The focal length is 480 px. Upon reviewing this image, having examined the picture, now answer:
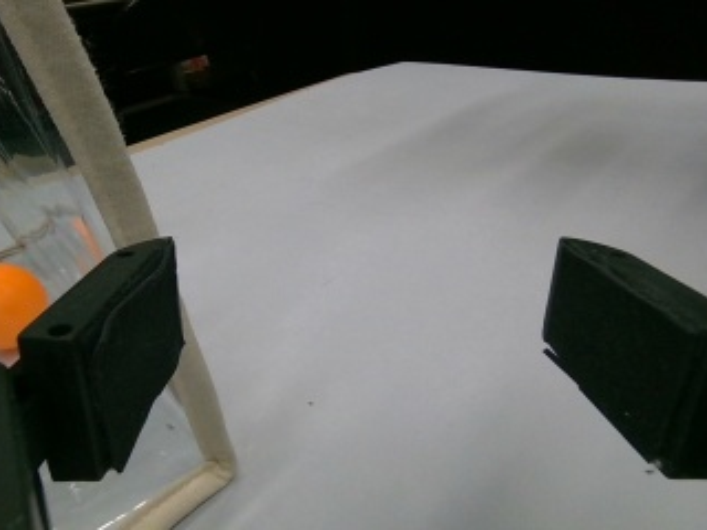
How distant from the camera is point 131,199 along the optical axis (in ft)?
0.366

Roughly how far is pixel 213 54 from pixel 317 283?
4.857 ft

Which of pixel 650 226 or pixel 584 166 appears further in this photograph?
pixel 584 166

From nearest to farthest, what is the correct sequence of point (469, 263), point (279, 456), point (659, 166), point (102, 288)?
point (102, 288)
point (279, 456)
point (469, 263)
point (659, 166)

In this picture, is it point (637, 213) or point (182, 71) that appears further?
point (182, 71)

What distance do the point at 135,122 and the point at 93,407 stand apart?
1397mm

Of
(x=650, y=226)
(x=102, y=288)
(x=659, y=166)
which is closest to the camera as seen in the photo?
(x=102, y=288)

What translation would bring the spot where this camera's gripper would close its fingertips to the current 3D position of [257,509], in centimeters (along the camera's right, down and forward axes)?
(-3.5, 7.6, 4.0)

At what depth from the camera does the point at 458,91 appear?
549 mm

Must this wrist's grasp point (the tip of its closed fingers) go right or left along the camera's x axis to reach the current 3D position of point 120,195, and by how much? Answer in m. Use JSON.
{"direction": "left", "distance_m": 0.060}

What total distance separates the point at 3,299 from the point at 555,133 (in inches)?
16.11

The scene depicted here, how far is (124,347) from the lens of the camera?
0.074m

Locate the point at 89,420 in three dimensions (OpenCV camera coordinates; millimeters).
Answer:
(-38, 22, 66)

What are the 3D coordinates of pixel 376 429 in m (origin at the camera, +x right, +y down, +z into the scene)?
(0.008, 0.060, 0.175)

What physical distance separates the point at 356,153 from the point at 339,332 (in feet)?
0.738

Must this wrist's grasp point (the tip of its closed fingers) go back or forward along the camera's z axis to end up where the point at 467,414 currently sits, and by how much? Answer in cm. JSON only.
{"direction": "forward", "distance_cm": 6.7}

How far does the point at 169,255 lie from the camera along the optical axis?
0.303 ft

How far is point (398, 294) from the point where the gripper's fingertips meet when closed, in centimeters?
13.1

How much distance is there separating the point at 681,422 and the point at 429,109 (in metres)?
0.472

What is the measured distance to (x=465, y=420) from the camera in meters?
0.176

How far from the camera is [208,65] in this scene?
4.948 feet

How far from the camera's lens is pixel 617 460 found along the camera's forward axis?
0.160 meters

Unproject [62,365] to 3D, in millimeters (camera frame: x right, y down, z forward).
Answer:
(-40, 14, 64)

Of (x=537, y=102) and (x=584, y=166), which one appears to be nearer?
(x=584, y=166)

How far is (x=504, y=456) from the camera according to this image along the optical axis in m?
0.163

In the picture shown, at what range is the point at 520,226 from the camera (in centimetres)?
28.9
